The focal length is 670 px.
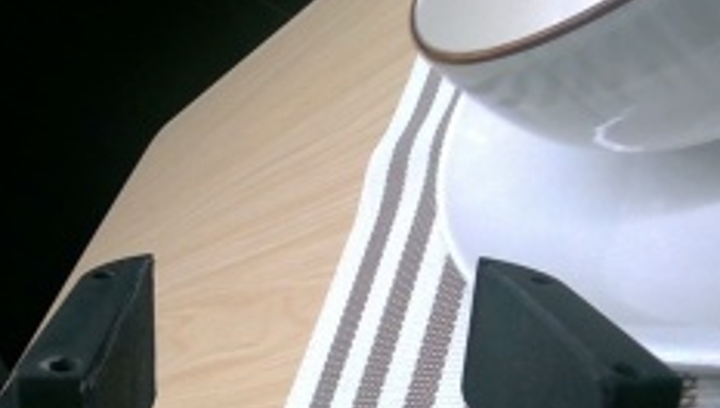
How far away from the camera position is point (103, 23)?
144.7cm

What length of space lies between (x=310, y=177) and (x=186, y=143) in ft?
1.07

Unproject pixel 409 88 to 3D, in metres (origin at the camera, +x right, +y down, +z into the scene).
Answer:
(0.022, -0.055, 0.334)

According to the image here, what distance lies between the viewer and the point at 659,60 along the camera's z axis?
12.0 cm

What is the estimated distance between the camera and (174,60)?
61.52 inches

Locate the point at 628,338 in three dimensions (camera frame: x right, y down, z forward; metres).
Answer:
(0.029, 0.015, 0.080)

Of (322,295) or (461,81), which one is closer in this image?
(461,81)

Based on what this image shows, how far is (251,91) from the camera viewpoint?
57.4 cm

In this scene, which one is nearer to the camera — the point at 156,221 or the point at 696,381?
the point at 696,381

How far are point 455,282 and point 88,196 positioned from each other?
127.7cm

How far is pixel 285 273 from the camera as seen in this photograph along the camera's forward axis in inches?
12.12

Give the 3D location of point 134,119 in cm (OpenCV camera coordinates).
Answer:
(-50.5, -19.2, 146.0)

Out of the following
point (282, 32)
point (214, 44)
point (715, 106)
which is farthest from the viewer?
point (214, 44)

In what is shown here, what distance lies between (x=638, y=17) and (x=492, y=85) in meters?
0.03

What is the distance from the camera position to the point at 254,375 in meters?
0.27

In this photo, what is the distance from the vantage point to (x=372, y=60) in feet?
1.31

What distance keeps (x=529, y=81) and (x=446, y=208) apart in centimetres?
7.9

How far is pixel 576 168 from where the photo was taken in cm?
20.0

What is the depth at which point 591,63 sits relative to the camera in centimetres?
12.3

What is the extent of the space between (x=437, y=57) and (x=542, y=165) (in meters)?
0.07

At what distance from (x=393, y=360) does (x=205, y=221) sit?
263mm

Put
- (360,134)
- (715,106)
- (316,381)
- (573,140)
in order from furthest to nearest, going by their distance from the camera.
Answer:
1. (360,134)
2. (316,381)
3. (573,140)
4. (715,106)

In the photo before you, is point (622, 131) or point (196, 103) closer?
point (622, 131)
